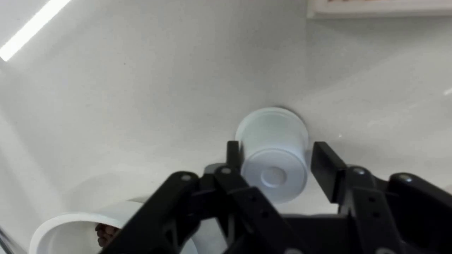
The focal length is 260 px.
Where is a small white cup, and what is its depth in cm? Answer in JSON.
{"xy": [273, 176], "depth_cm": 14.0}
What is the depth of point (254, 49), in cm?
16.4
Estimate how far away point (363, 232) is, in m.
0.077
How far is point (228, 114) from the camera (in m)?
0.183
